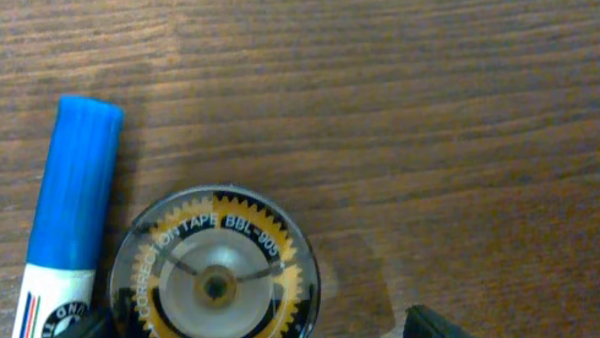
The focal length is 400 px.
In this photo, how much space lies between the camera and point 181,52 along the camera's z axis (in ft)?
0.34

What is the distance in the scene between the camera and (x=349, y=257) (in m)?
0.10

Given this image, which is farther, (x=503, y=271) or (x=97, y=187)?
(x=503, y=271)

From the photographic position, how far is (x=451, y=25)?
11.5 cm

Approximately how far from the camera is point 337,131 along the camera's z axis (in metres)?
0.11

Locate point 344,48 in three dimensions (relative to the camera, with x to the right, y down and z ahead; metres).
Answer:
(0.012, -0.032, 0.110)

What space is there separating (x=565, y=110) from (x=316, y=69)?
0.233 feet

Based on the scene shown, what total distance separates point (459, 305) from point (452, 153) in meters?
0.04

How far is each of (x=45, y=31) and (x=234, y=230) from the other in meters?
0.07

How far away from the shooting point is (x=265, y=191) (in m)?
0.10

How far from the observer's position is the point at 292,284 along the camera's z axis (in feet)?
0.28

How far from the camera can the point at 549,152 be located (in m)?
0.12

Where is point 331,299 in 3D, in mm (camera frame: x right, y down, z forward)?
(8, 34, 103)

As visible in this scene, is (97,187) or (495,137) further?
(495,137)

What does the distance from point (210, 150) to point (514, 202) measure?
0.08 metres

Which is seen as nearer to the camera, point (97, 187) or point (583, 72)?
point (97, 187)

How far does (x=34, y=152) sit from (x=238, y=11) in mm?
64

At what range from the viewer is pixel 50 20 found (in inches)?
3.93

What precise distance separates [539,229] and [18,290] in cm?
13.7

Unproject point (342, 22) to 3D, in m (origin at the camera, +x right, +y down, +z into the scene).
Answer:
(0.011, -0.040, 0.111)

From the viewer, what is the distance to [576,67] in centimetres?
11.9
